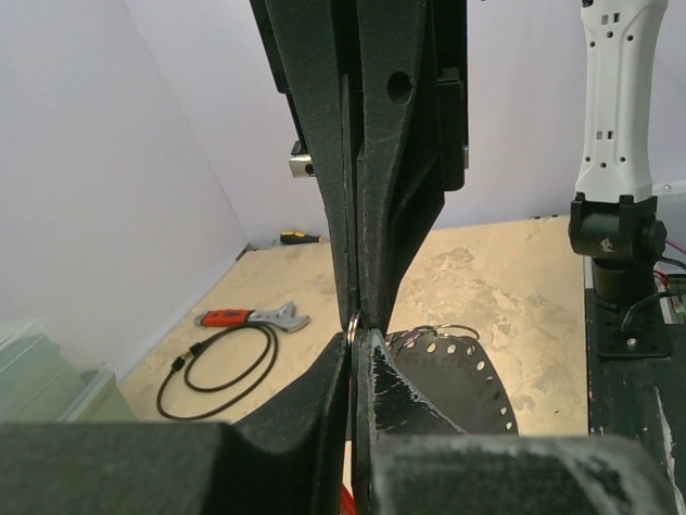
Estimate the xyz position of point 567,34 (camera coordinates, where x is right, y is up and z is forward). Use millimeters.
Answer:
(323, 322, 643)

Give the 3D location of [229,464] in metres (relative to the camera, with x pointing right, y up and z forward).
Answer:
(-0.010, -0.018, 0.042)

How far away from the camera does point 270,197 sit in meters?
1.050

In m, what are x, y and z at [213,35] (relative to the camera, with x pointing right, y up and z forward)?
(-0.235, 0.406, 0.874)

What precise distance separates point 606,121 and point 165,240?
792mm

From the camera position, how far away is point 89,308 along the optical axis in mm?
797

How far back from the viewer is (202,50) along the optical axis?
0.901 metres

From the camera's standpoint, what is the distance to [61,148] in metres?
0.781

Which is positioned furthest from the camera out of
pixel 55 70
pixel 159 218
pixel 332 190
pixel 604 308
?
pixel 159 218

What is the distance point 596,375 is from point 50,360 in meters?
0.610

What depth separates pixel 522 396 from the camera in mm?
480

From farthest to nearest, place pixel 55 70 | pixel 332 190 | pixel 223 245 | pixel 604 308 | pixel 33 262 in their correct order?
pixel 223 245 → pixel 55 70 → pixel 33 262 → pixel 604 308 → pixel 332 190

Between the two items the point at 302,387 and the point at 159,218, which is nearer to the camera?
the point at 302,387

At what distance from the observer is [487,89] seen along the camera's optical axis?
732mm

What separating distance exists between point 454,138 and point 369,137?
0.049 m

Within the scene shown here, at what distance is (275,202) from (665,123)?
75.1 centimetres

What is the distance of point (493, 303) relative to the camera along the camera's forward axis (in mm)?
625

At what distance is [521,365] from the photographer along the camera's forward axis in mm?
515

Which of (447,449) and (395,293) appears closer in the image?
(447,449)

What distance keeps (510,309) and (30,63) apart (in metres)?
0.801

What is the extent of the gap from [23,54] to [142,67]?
0.706 ft

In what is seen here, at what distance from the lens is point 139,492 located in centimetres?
3.2
